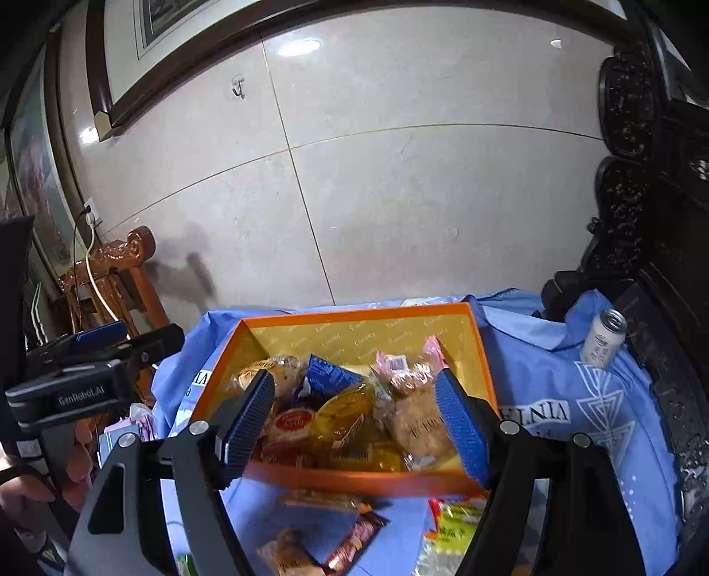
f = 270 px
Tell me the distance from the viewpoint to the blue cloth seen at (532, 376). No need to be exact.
33 centimeters
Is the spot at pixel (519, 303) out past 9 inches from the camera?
Yes
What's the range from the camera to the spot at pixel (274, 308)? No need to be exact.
57 centimeters
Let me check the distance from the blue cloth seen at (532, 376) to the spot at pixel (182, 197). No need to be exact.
69 centimeters
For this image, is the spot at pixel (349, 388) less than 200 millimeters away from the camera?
No
